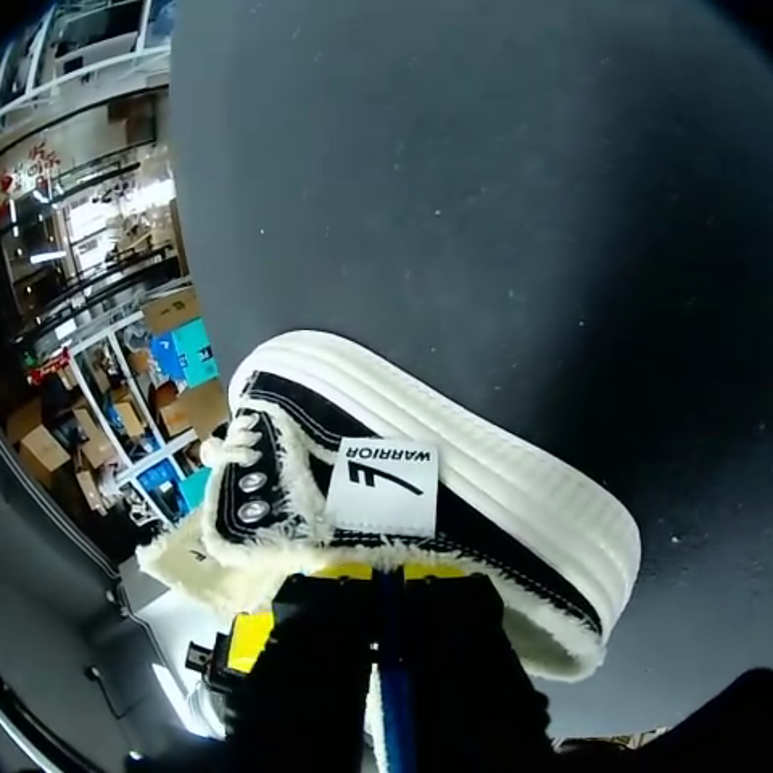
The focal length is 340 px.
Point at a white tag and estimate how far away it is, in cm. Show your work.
Position in the image: (377, 485)
Edge pixels: (331, 483), (437, 491)
Span in the image = sqrt((437 - 331)^2 + (491 - 483)^2) = 106 px
Physical span ≈ 3.5 cm
Depth = focal length * physical span / span in the image = 340 * 3.5 / 106 = 11.2 cm
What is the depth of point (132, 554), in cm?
281.8
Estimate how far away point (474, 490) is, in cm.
10.5
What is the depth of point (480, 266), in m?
0.10
